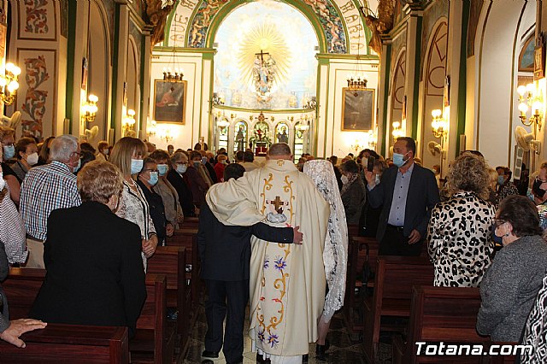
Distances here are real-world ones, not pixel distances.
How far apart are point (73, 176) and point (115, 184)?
1.31 metres

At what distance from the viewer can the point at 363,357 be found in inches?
255

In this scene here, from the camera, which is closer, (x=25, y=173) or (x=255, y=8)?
(x=25, y=173)

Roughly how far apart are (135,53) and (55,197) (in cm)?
1778

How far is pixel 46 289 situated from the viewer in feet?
12.0

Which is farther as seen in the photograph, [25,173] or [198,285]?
[198,285]

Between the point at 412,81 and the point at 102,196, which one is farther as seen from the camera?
the point at 412,81

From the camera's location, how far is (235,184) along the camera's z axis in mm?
5445

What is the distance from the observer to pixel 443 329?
4809mm

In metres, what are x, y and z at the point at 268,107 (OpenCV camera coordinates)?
(-0.25, -3.94, 35.50)

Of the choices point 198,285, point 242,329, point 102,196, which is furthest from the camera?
point 198,285

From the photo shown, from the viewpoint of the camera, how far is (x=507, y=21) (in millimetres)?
14211

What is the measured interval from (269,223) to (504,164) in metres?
10.6

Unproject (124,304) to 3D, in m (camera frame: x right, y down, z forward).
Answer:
(-0.82, 0.68, 3.73)

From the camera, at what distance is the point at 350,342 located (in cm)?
702

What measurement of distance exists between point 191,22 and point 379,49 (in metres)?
10.4

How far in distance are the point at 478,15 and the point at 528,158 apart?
171 inches

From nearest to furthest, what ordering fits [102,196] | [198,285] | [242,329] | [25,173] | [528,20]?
[102,196], [242,329], [25,173], [198,285], [528,20]

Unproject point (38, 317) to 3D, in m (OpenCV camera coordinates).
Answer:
(-1.27, 0.73, 3.64)

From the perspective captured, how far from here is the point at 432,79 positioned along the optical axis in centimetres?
1845

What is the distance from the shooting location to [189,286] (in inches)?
301

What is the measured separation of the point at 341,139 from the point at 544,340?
28856mm

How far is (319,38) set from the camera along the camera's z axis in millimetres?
31656
